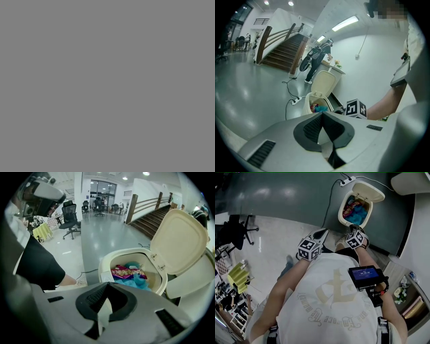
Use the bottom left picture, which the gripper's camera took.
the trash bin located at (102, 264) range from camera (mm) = 153
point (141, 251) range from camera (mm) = 235
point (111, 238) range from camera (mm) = 1050
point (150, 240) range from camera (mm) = 1320
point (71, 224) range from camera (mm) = 1212
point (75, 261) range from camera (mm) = 1035
